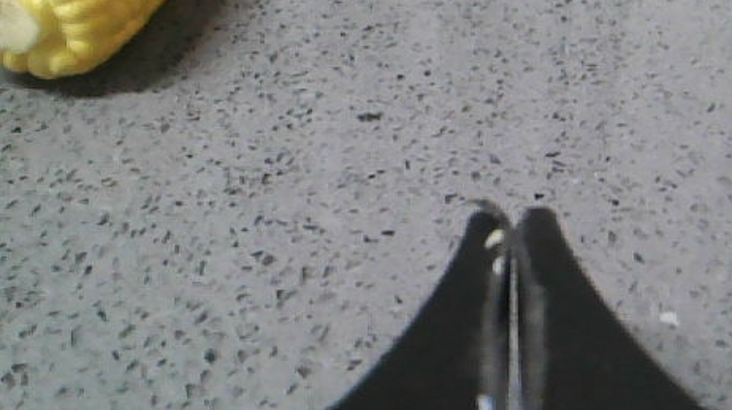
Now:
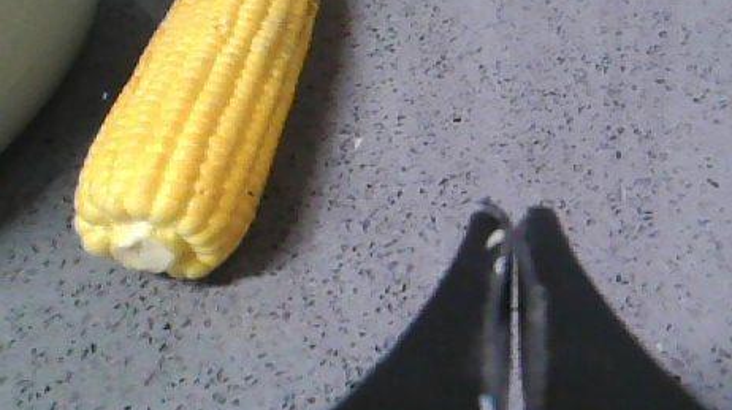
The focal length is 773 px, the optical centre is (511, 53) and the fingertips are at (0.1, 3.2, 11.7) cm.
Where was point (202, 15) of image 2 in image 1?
out of view
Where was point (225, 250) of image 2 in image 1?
[101, 41]
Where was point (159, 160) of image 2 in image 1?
out of view
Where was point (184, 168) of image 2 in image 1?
out of view
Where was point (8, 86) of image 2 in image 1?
out of view
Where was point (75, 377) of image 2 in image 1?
out of view
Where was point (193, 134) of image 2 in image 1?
out of view
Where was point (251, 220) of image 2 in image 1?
[138, 23]
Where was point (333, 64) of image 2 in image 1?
out of view
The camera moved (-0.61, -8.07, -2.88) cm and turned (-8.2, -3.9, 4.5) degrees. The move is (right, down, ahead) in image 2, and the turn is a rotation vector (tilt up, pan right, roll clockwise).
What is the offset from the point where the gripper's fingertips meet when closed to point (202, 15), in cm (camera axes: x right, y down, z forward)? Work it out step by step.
Match in image 1: out of view, so can't triangulate
Depth by eye ≈ 25.6 cm
Right of the camera = (x − centre x) × depth ÷ focal length = (202 − 511) × 25.6 ÷ 773 = -10.2 cm
Down from the camera = (y − centre y) × depth ÷ focal length = (15 − 53) × 25.6 ÷ 773 = -1.3 cm
Offset = (right, down, depth) − fingertips = (-10.2, -1.3, 25.6) − (0.1, 3.2, 11.7) = (-10.3, -4.5, 13.9) cm
Between the fingers? no
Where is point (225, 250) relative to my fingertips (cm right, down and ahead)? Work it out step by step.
Match in image 1: (101, 41)
Lens distortion: small
Corrected for the turn = (101, 41) rotated by (8.2, 3.9, -4.5) degrees = (159, -39)
Disparity in y = -39 − 250 = -289 px
Pixels from centre = -39 − 53 = -92 px
Depth = (focal length × move down − pixels from centre × move ahead) ÷ disparity = (773 × (-8.07) − (-92) × (-2.88)) ÷ (-289) = (-6238.11 − 264.96) ÷ (-289) = -6503.07 ÷ (-289) = 22.5 cm
Right of the camera = (x − centre x) × depth ÷ focal length = (225 − 511) × 22.5 ÷ 773 = -8.3 cm
Down from the camera = (y − centre y) × depth ÷ focal length = (250 − 53) × 22.5 ÷ 773 = 5.7 cm
Offset = (right, down, depth) − fingertips = (-8.3, 5.7, 22.5) − (0.1, 3.2, 11.7) = (-8.4, 2.5, 10.8) cm
Between the fingers? no
